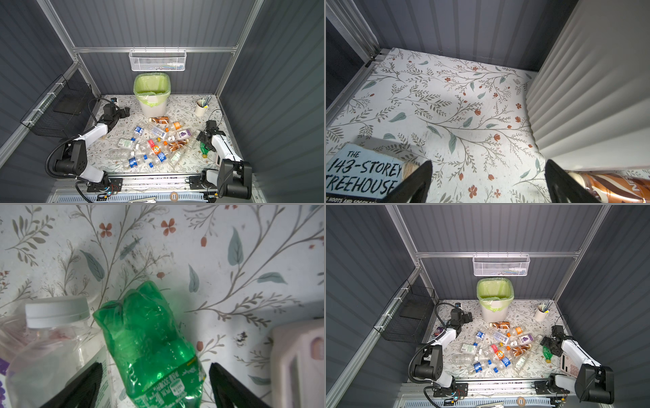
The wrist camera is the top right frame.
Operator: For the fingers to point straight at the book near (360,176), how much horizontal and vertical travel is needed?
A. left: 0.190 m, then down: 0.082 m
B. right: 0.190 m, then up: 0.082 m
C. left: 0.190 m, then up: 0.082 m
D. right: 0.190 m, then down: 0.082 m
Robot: A. left: 0.190 m, then down: 0.082 m
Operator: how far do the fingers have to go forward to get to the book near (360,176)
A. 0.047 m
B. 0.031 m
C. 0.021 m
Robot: A. 0.047 m
